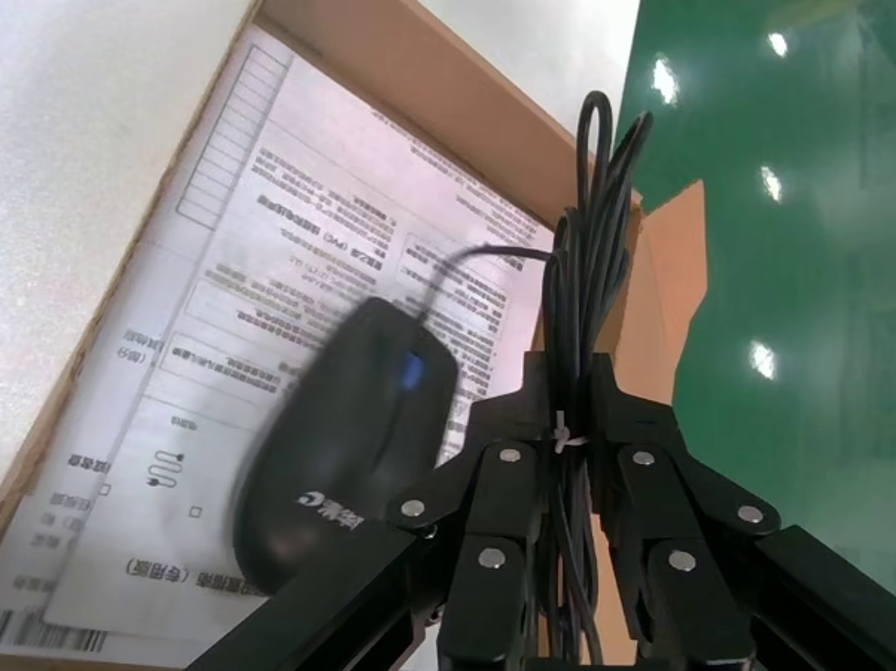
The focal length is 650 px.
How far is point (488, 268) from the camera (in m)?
0.29
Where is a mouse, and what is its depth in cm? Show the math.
Location: (349, 442)
Endpoints: (250, 583), (431, 334)
Size in the image = sqrt((431 - 250)^2 + (583 - 334)^2) = 308 px
Real size: about 10.9 cm
Depth = focal length * real size / size in the image = 650 * 10.9 / 308 = 23.0 cm
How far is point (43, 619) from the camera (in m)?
0.18
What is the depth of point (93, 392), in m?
0.19
